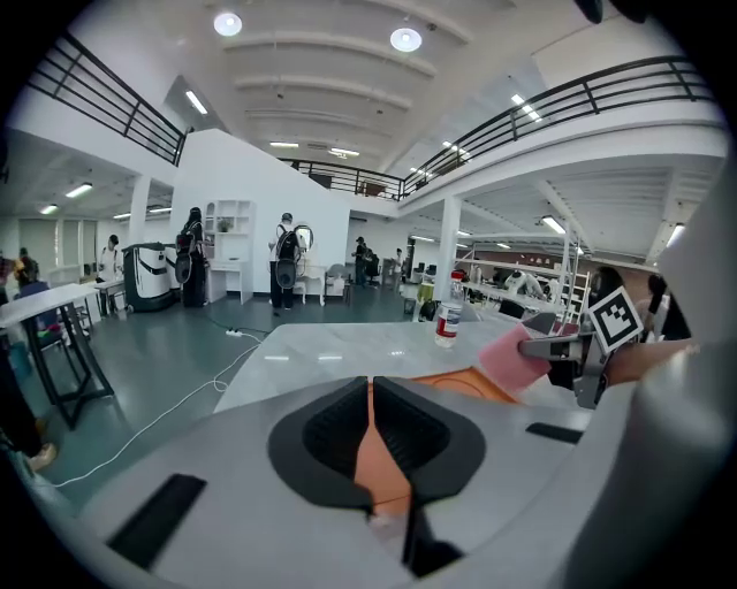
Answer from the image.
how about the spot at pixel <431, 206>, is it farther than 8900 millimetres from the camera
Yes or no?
No
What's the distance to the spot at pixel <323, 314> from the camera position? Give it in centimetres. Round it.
273
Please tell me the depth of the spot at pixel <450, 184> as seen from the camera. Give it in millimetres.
2847
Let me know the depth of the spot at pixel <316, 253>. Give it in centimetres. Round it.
337
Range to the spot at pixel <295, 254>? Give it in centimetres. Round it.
264
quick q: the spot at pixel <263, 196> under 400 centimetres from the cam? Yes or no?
Yes
